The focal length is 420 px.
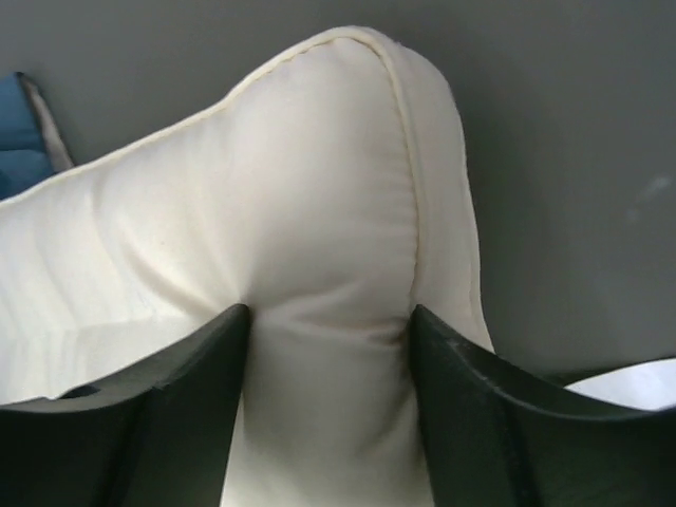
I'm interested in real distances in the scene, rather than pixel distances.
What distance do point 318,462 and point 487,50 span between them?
0.543ft

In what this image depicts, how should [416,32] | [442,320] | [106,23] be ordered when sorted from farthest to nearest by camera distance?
[106,23] > [416,32] > [442,320]

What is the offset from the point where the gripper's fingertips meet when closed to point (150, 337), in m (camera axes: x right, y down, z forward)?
(-0.070, 0.012, 0.014)

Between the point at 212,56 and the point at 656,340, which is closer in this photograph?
the point at 656,340

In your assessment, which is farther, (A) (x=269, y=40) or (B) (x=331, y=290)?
(A) (x=269, y=40)

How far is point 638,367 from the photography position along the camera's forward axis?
0.530 ft

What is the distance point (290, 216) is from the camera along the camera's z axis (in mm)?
129

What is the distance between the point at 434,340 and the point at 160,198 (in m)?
0.11

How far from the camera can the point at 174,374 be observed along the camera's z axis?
0.08 m

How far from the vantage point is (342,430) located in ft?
0.40

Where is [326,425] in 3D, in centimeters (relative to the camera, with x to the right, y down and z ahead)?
(-0.3, 5.0, 12.4)

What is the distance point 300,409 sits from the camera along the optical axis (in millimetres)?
126

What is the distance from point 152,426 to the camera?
67mm

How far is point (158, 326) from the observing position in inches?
6.33

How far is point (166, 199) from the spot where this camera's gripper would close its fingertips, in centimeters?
7.5

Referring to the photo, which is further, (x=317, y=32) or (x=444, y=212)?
(x=317, y=32)

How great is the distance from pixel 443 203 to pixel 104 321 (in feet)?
0.49

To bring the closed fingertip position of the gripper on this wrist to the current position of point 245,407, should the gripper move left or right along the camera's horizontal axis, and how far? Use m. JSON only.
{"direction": "left", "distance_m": 0.027}

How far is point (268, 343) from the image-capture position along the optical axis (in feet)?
0.43

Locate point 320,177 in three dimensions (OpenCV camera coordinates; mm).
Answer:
(-5, -24, 127)

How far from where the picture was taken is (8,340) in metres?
0.20

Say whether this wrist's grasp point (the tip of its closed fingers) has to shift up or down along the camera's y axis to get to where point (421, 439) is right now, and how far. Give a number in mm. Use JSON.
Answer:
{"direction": "down", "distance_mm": 34}

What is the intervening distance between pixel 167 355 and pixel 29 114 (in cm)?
28.3

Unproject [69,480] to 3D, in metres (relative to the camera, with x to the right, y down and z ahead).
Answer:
(-0.034, 0.028, 0.051)

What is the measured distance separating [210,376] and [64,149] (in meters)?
0.28

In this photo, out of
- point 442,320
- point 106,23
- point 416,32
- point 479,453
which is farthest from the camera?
point 106,23

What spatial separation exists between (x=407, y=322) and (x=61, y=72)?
300 mm
